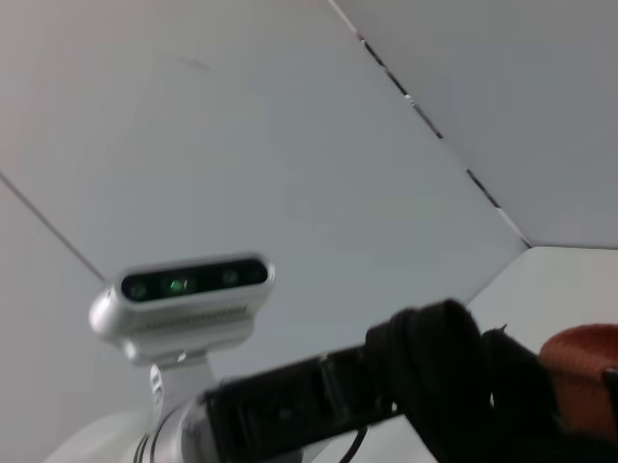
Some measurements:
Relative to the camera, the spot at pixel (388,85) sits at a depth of 30.2 in.
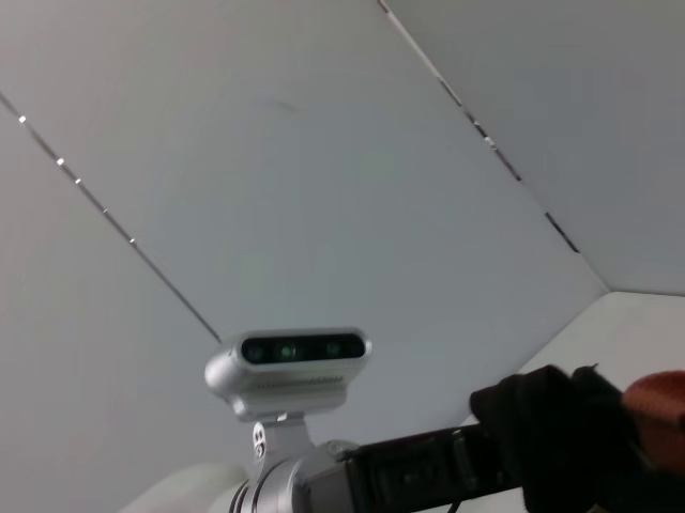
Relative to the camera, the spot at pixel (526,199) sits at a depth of 30.9 in.
